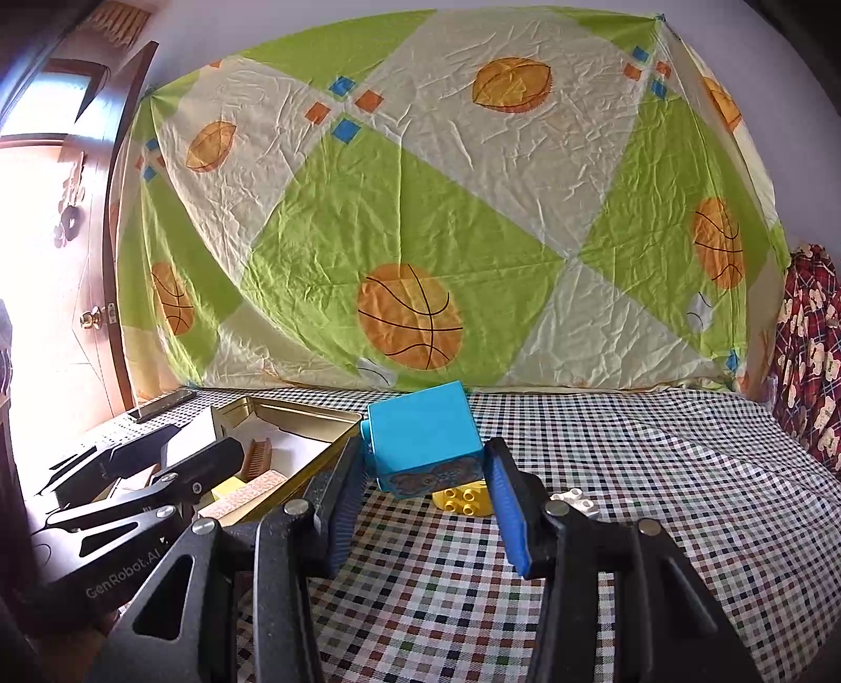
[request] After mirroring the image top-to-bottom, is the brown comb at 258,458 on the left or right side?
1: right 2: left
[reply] 2: left
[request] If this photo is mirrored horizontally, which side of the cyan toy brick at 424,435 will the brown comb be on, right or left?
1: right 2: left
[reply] 1: right
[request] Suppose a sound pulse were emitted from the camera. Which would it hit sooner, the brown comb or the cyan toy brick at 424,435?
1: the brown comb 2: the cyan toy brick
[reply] 2: the cyan toy brick
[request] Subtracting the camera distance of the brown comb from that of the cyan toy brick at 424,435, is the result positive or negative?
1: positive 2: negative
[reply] 2: negative
